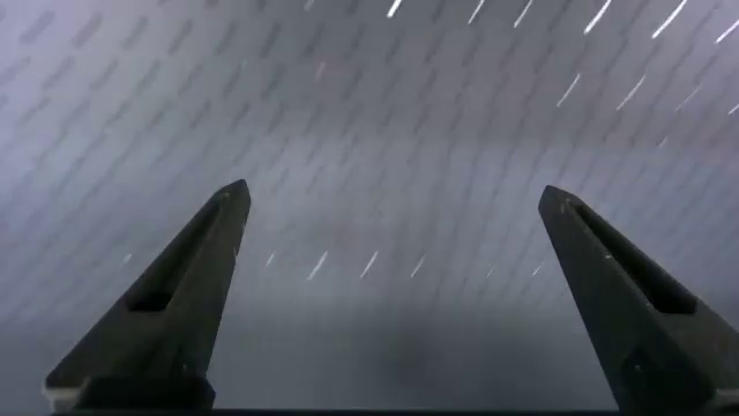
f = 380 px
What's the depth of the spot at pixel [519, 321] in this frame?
0.373 m
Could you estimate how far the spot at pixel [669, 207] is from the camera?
0.345 m
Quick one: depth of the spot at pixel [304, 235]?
0.326 m
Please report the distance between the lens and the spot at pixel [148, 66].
0.237 m
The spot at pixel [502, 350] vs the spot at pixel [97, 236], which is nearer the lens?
the spot at pixel [97, 236]
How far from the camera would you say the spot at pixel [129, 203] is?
0.288 m
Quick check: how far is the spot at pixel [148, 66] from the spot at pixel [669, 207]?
0.436 m
